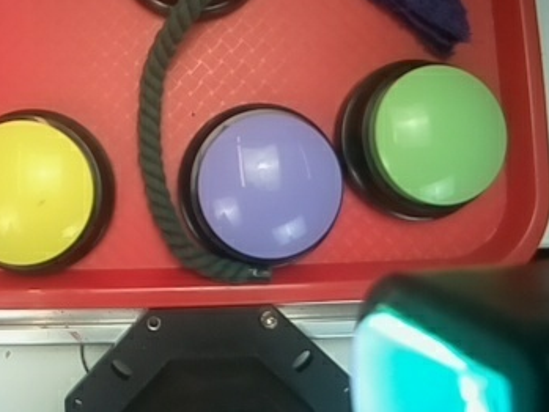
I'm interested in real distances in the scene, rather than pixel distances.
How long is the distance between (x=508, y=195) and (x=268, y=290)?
0.147 metres

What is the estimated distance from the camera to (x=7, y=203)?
0.224 m

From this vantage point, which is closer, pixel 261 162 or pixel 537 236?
pixel 261 162

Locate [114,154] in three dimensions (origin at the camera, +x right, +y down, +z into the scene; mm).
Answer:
(-84, -27, 268)

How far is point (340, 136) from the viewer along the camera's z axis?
0.288 meters

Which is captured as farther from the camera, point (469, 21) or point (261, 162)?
point (469, 21)

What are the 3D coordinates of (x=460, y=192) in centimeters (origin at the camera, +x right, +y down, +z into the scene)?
(9.2, -0.7, 27.6)

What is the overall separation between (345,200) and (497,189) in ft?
0.292

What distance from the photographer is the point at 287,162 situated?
250 mm

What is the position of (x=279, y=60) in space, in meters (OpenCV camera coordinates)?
(0.004, -0.080, 0.287)

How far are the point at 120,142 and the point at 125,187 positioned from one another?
25mm

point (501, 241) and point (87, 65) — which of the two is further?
point (501, 241)

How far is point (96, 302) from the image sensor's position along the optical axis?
25.5 centimetres

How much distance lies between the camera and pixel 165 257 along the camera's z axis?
0.275m

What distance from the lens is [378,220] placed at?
0.978 ft

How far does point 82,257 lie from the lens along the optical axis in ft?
0.832

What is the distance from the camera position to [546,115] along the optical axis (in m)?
0.306

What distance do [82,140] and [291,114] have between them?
0.341 ft

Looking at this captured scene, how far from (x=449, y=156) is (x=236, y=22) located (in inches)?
5.12

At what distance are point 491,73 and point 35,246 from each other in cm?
26.7

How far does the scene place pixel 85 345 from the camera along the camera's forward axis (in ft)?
0.866
